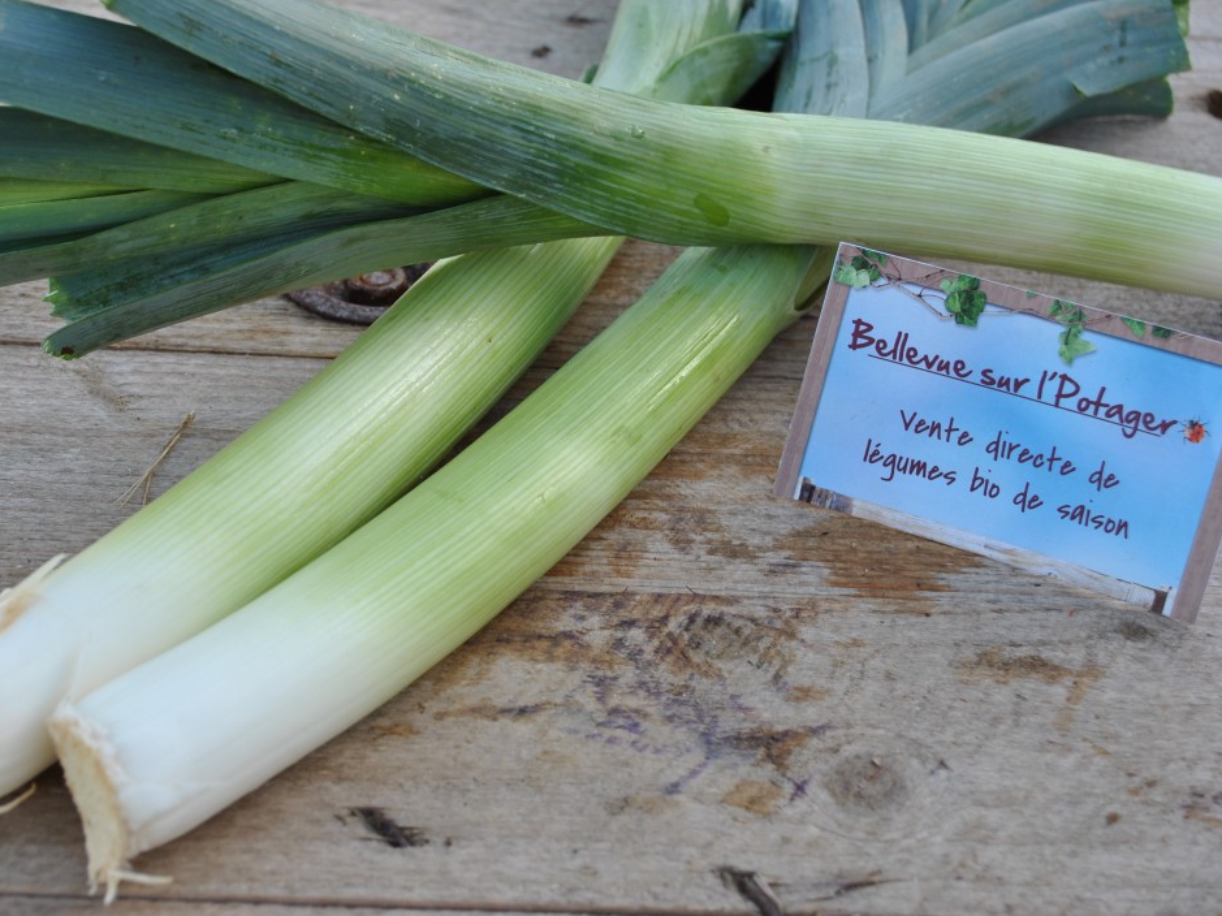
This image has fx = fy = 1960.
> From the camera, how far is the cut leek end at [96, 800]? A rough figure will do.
38 cm.
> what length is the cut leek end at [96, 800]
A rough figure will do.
4 cm.
